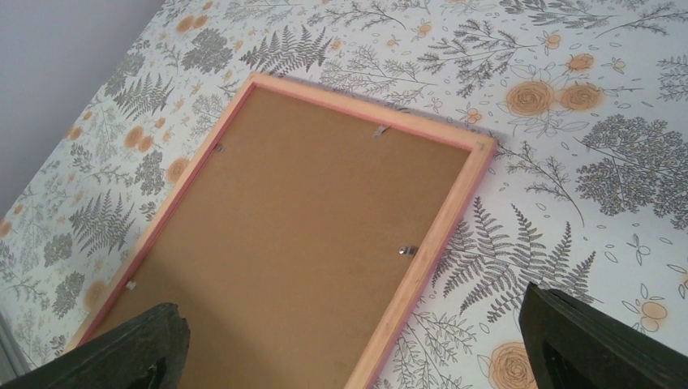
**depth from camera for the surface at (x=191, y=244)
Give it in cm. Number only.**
41.8

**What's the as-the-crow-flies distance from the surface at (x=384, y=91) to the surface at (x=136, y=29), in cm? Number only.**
63.5

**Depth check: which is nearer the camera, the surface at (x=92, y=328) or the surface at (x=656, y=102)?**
surface at (x=656, y=102)

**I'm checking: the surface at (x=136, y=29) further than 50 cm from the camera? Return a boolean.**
True

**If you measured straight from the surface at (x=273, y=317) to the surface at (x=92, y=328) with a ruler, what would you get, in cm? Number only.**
26.1

